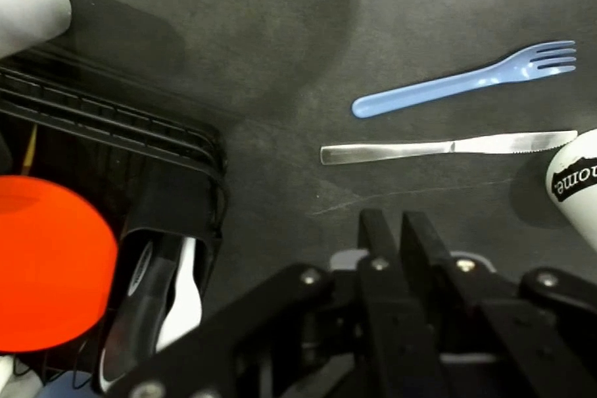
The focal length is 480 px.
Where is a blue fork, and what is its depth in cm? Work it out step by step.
Position in the image: (543, 59)
Endpoints: (353, 104), (575, 52)
Size in the image = √((575 - 353)² + (104 - 52)²) = 228 px
True size ≈ 17.8 cm
Distance from the camera = focal length · true size / size in the image = 480 · 17.8 / 228 = 37.5 cm
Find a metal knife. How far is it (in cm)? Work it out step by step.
Position in the image: (508, 143)
Endpoints: (321, 155), (572, 139)
Size in the image = √((572 - 321)² + (155 - 139)²) = 252 px
True size ≈ 21.7 cm
Distance from the camera = focal length · true size / size in the image = 480 · 21.7 / 252 = 41.3 cm
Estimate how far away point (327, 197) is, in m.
0.446
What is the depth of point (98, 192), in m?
0.417
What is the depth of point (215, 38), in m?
0.379
